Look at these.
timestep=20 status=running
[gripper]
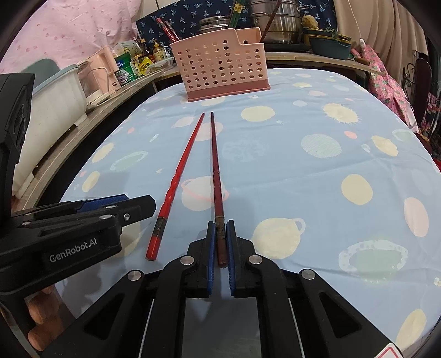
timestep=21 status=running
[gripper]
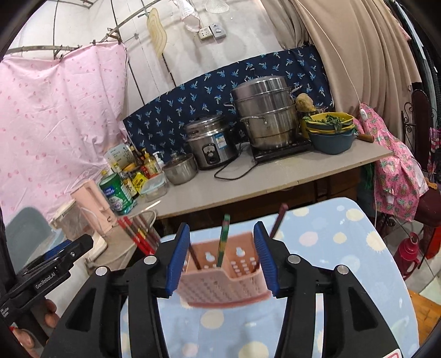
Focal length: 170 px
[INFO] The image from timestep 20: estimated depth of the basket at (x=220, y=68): 28.7 cm
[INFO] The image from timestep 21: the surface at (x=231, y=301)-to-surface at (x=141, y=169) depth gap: 71.3 cm
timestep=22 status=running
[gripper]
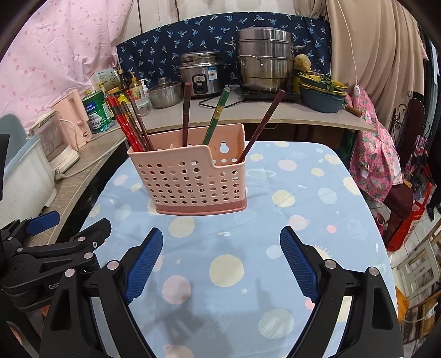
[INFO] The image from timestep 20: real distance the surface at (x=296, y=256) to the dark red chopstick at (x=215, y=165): 11.8 cm
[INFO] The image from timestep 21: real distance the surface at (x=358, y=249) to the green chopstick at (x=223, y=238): 31.3 cm
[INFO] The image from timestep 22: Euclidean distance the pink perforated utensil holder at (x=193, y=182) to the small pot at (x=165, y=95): 67.7 cm
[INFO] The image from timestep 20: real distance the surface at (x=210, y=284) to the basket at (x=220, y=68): 35.5 cm
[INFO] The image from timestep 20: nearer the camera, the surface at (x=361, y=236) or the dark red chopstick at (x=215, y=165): the surface at (x=361, y=236)
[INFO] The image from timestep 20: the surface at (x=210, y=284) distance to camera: 6.6 cm
